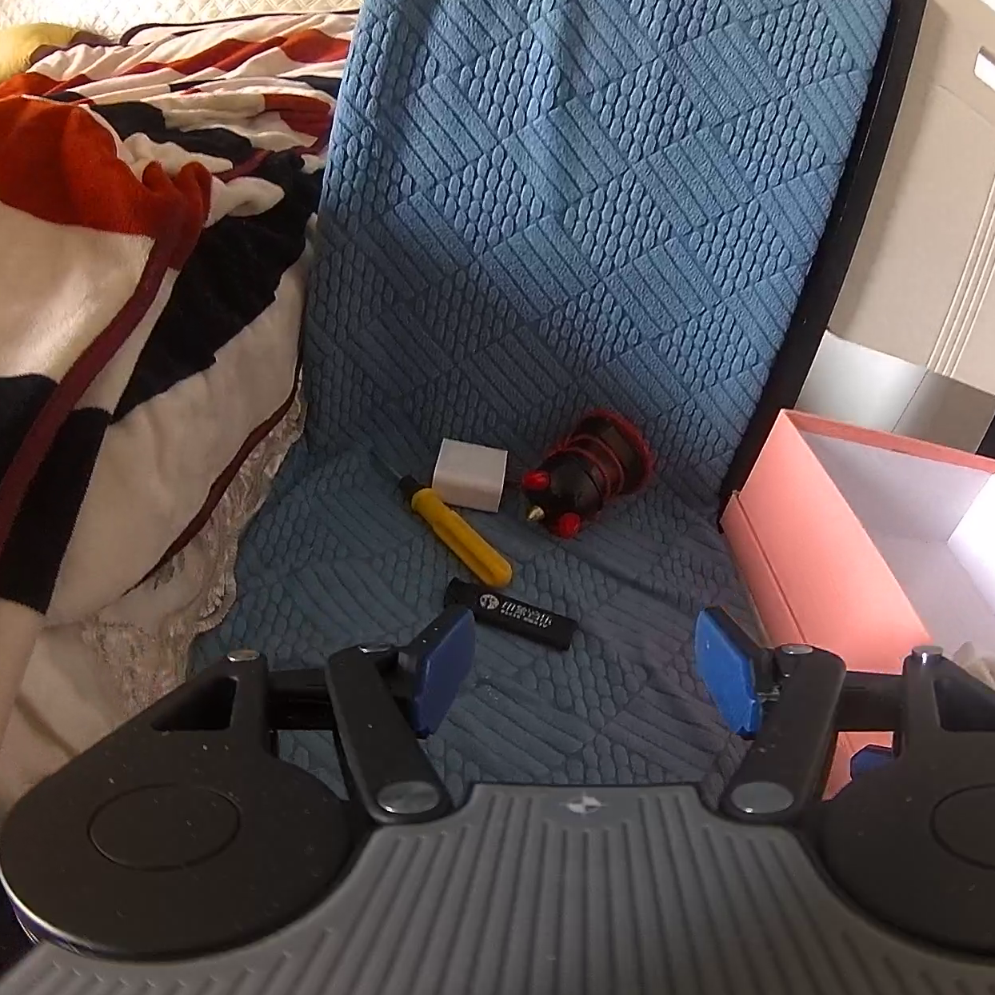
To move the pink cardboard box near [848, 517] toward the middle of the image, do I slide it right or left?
left

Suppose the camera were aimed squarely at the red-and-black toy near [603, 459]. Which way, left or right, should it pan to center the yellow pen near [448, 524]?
left

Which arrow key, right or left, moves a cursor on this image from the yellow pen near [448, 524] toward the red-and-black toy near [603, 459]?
right

